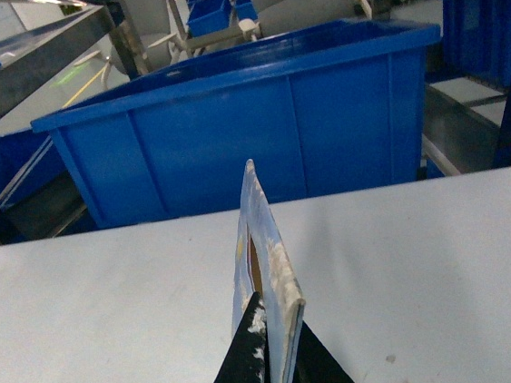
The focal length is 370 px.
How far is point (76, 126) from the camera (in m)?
0.450
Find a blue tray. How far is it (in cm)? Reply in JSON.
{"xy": [319, 102], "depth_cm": 38.4}
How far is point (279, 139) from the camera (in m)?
0.414
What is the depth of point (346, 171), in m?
0.422
